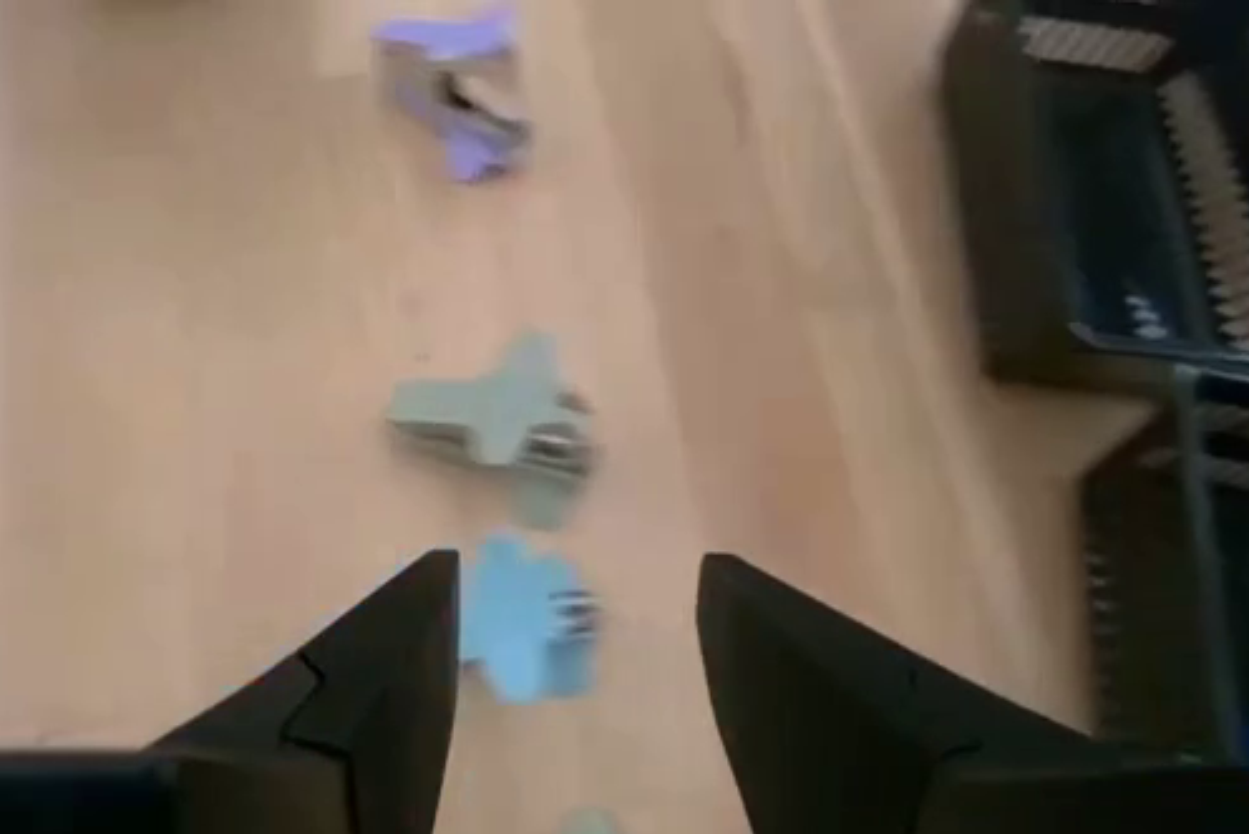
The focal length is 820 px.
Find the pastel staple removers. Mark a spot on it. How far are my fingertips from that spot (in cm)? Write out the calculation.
Where the fingertips would meet: pixel (590, 592), depth ≈ 10.9 cm
Pastel staple removers: pixel (522, 618), depth ≈ 18.0 cm
Ahead = object depth - fingertip depth = 18.0 - 10.9 = 7.1 cm
Right of the fingertips ≈ -0.8 cm
Down from the fingertips ≈ 1.8 cm
Total distance = √(ahead² + right² + down²) = √(7.1² + (-0.8)² + 1.8²) = 7.4 cm
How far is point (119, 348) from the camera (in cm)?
22.8
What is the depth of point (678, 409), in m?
0.244
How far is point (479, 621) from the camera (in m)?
0.183
